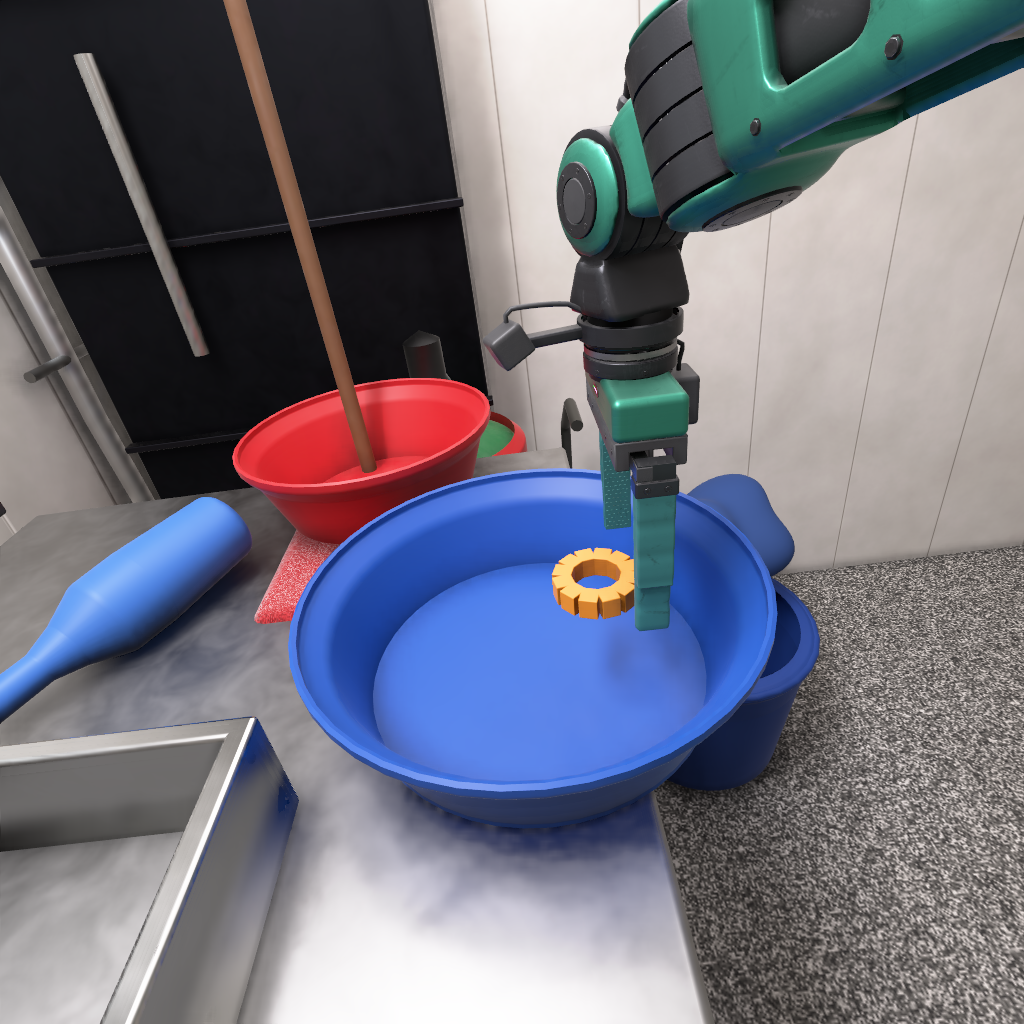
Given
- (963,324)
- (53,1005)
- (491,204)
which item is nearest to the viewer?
(53,1005)

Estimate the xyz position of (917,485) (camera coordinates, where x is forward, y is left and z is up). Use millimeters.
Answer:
(1806, -1204, 79)

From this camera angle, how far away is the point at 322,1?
100.4 cm

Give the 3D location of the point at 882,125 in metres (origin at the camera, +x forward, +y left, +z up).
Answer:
(0.241, -0.147, 0.153)

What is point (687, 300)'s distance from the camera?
389 mm

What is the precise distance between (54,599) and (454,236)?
90.9 cm

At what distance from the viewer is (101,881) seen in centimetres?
45.0

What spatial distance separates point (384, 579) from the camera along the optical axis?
0.624m

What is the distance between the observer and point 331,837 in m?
0.457

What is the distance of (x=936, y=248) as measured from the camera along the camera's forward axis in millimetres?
1460

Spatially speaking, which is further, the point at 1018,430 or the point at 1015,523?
the point at 1015,523

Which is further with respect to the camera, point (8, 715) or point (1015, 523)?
point (1015, 523)

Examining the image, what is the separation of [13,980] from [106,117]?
3.989ft

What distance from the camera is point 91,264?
119.7 centimetres

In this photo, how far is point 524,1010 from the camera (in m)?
0.352

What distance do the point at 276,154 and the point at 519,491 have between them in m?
0.519

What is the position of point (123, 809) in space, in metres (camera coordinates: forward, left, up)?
(0.460, 0.294, -0.225)

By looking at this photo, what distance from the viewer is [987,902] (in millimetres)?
1119

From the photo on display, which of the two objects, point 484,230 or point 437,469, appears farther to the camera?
point 484,230

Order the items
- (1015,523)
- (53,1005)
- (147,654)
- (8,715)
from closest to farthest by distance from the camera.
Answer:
(53,1005) < (8,715) < (147,654) < (1015,523)

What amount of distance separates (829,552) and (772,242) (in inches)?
38.78

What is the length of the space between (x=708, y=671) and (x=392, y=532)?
13.34 inches

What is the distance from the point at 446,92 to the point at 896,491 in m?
1.611
